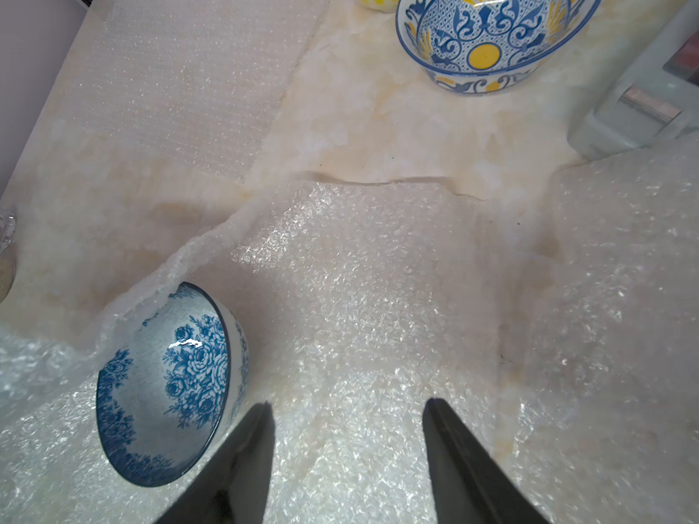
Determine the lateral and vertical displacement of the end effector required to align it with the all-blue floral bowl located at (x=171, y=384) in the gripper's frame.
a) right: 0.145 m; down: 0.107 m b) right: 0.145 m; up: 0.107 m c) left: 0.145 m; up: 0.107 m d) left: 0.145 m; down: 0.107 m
d
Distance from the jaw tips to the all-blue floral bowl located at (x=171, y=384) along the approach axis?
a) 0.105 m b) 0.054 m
a
